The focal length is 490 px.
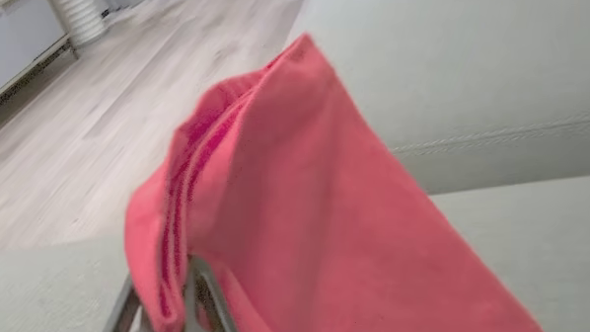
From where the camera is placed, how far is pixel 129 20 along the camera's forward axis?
3.288 meters

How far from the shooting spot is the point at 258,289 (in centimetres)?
12.9

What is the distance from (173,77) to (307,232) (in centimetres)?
192.6

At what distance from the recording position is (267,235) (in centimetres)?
13.6

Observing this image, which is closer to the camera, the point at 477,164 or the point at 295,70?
the point at 295,70

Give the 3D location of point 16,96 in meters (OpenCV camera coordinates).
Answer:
(-1.628, -0.442, 2.665)

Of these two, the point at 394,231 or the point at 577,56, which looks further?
the point at 577,56

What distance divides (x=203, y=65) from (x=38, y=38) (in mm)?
1266

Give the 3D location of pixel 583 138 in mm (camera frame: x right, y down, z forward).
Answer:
(221, -18, 452)

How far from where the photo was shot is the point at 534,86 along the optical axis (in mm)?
483

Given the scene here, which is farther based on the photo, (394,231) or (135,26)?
(135,26)

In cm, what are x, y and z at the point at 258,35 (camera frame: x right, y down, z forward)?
(-15.2, -51.8, 205.3)

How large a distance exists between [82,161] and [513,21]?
1.359m

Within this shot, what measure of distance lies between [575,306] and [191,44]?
2.187 m

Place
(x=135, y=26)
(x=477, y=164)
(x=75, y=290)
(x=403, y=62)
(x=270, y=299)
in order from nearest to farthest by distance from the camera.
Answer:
1. (x=270, y=299)
2. (x=75, y=290)
3. (x=477, y=164)
4. (x=403, y=62)
5. (x=135, y=26)

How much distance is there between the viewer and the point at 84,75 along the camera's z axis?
8.208ft

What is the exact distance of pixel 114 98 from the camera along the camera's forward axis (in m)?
2.007

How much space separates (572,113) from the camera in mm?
457

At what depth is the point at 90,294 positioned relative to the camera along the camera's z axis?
350 mm

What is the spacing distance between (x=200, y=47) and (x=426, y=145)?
1832mm

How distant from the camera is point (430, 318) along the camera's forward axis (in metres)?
0.156

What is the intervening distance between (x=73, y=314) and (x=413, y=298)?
10.76 inches

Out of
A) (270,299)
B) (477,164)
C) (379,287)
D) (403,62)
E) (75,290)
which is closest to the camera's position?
(270,299)
